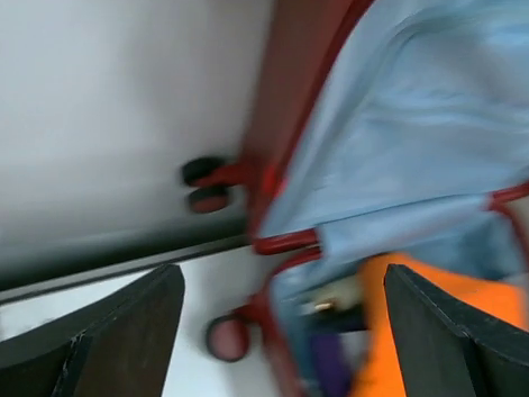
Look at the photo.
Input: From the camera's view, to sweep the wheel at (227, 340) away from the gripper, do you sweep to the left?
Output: yes
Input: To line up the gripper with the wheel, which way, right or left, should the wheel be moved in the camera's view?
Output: right
